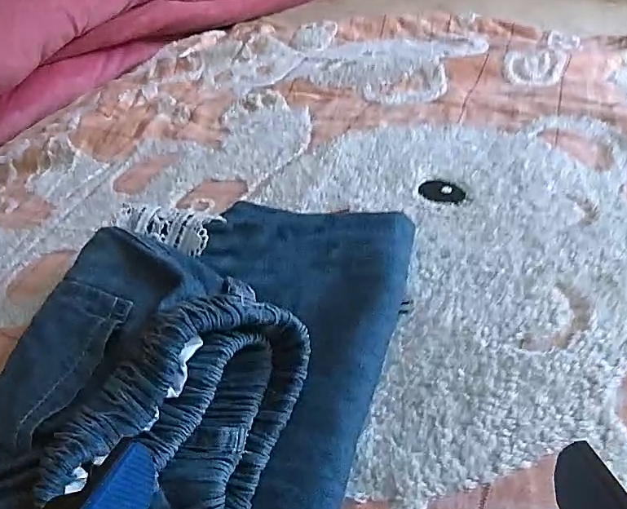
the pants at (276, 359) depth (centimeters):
19.5
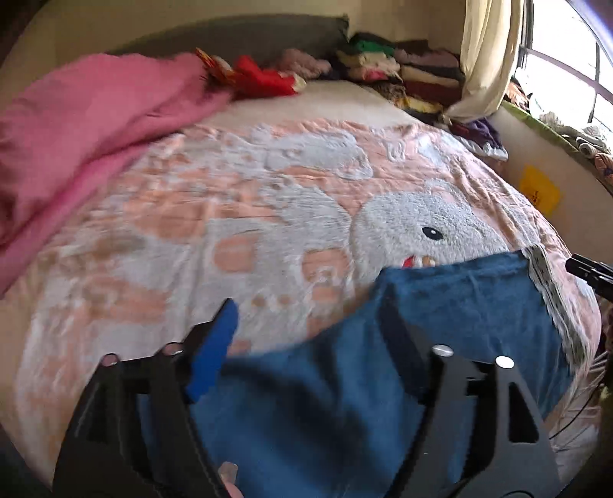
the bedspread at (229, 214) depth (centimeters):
27.4
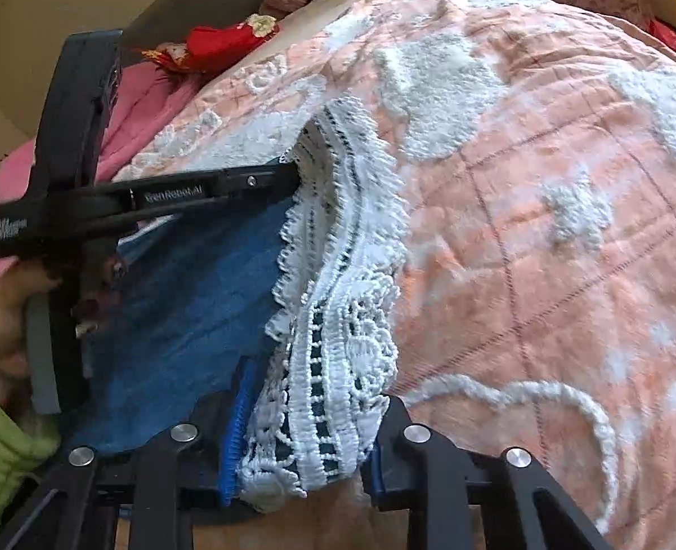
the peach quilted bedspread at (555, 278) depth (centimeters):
9.9
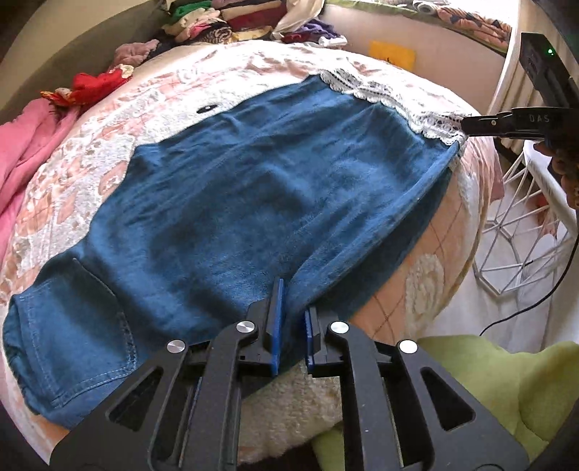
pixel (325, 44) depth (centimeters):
101.9
